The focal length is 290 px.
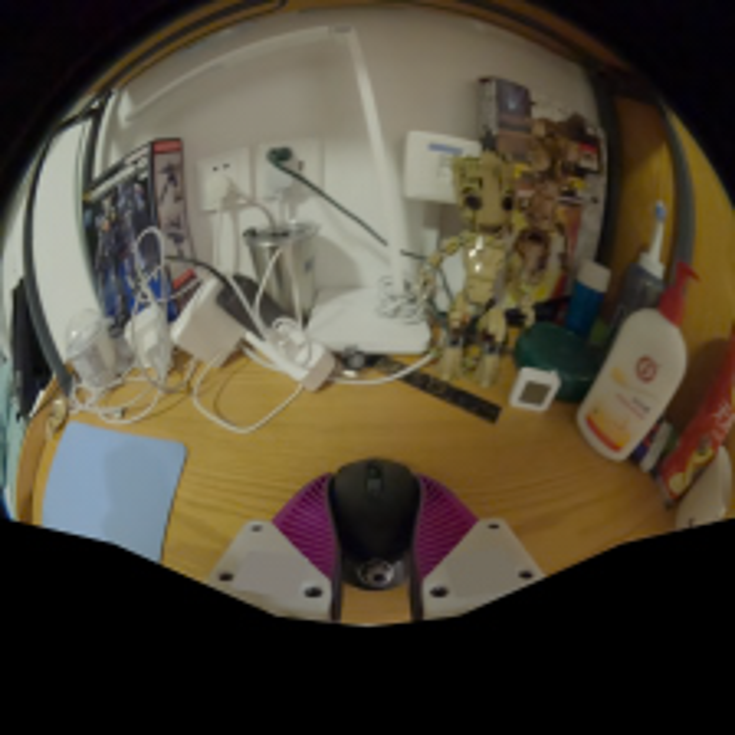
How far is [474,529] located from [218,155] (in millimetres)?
469

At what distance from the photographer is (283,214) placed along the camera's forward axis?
341mm

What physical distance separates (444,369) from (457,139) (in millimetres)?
270

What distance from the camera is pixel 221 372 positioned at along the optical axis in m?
0.31

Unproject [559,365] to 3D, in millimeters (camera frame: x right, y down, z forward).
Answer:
(207, -1, 261)

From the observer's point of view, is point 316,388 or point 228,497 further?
point 316,388

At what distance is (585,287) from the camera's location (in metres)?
0.28

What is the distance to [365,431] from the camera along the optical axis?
0.812 ft

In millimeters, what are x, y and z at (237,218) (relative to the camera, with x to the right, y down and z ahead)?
(-185, -211, 337)

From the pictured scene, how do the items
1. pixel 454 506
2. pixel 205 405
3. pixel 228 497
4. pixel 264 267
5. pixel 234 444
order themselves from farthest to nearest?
pixel 264 267 → pixel 205 405 → pixel 234 444 → pixel 228 497 → pixel 454 506

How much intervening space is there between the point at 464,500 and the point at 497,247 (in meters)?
0.24

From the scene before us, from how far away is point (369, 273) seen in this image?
1.328ft

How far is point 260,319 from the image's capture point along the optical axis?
273 mm

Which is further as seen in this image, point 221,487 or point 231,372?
point 231,372

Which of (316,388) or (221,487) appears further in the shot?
(316,388)

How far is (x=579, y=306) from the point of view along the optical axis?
30.0cm

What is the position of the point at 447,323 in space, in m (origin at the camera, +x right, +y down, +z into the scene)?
(0.083, -0.045, 0.289)

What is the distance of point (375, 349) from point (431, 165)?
8.94 inches

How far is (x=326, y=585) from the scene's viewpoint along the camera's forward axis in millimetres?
68

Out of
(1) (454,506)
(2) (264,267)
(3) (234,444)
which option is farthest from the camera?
(2) (264,267)

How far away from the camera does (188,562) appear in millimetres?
140

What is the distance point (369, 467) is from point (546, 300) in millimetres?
365

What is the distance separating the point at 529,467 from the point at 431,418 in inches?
4.06
